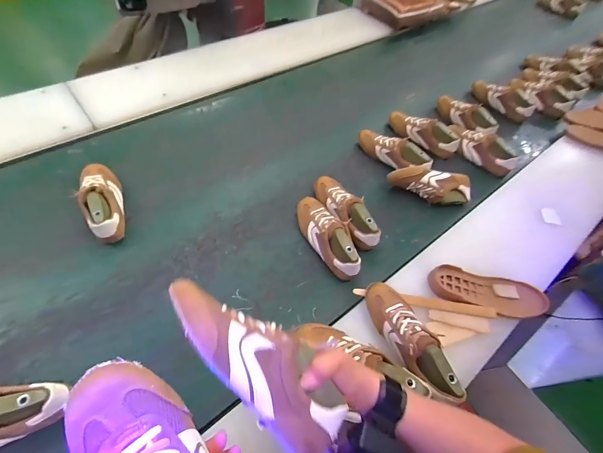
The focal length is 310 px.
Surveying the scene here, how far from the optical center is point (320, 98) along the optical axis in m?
1.110

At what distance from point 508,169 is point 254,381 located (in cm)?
109.5

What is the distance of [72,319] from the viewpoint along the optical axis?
24.93 inches

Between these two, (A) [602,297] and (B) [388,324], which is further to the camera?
(A) [602,297]

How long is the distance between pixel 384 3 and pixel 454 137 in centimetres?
92.4

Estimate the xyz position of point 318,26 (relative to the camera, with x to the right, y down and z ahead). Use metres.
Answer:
(0.080, -0.945, 1.467)

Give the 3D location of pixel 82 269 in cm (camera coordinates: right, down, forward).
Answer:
(-48.1, 9.5, 68.0)

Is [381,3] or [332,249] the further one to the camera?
[381,3]

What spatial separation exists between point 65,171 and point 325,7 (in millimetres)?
1875

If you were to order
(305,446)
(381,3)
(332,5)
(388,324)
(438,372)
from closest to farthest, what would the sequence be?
(305,446) → (438,372) → (388,324) → (381,3) → (332,5)

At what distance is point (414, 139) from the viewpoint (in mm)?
1085

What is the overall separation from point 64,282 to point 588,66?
237.7 cm

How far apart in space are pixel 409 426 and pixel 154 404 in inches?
11.45

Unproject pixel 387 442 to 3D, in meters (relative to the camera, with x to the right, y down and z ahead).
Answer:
(0.100, 0.251, 0.361)

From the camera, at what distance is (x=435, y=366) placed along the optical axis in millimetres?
539

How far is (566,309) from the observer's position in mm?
834

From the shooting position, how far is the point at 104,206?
73.1 cm

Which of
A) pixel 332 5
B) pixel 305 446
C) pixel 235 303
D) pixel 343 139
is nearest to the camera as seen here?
pixel 305 446

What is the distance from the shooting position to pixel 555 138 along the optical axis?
122.0 cm

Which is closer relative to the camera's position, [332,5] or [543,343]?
[543,343]

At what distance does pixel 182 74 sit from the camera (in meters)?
1.126

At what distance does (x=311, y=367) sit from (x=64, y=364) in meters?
0.545

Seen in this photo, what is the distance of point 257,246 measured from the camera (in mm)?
770
